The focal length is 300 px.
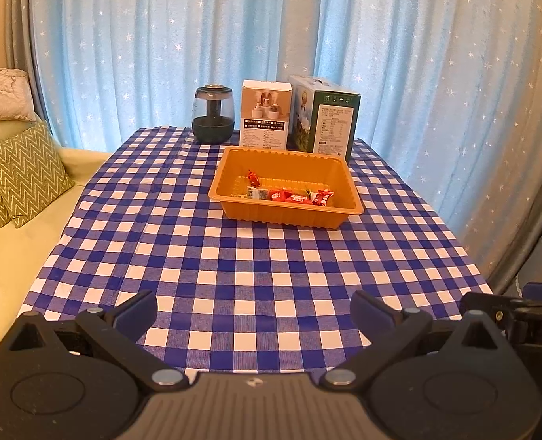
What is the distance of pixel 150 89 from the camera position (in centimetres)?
107.9

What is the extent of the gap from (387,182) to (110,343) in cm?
78.0

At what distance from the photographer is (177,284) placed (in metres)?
0.42

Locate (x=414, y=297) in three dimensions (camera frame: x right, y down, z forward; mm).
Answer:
(236, 126, 434)

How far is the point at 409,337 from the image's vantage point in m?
0.07

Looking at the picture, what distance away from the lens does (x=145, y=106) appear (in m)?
1.14

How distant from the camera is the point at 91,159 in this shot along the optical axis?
116.2 cm

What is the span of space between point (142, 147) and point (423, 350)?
0.88 m

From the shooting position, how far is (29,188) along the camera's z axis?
955 mm

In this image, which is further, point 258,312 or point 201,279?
point 201,279

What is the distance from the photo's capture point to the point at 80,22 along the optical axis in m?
0.90

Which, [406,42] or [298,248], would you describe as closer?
[298,248]

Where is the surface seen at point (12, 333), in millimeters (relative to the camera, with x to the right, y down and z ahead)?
(-79, 35, 59)

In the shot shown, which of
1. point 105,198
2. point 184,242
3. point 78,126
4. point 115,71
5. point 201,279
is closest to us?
point 201,279

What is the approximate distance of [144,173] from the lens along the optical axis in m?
0.66

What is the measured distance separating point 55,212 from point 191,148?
2.474 ft

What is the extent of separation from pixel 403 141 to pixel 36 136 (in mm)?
1587

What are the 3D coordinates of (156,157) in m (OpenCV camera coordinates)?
(-0.309, -0.171, 0.745)

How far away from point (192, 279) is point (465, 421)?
0.42 metres

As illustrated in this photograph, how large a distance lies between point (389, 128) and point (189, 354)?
105.3 centimetres

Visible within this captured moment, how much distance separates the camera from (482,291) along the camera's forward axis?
1.452 ft

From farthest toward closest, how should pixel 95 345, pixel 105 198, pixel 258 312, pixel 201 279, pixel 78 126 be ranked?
pixel 78 126 > pixel 105 198 > pixel 201 279 > pixel 258 312 > pixel 95 345
